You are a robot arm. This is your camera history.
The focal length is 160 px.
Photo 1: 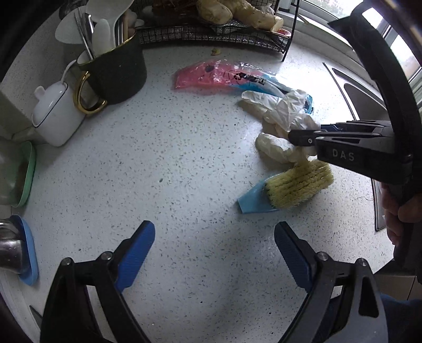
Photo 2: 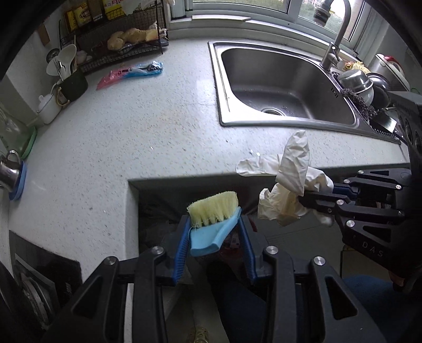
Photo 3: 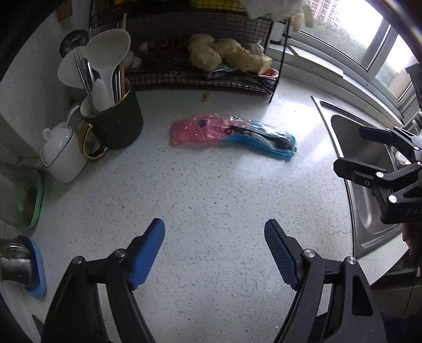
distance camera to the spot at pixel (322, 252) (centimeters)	19.5
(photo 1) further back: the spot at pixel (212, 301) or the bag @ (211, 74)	bag @ (211, 74)
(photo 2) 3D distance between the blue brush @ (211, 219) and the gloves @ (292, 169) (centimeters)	7.1
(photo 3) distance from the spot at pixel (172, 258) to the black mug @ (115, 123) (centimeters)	20.0
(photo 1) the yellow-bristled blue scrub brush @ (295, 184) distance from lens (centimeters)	14.6
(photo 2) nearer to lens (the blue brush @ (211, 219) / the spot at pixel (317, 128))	blue brush @ (211, 219)
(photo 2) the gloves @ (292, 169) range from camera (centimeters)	11.3
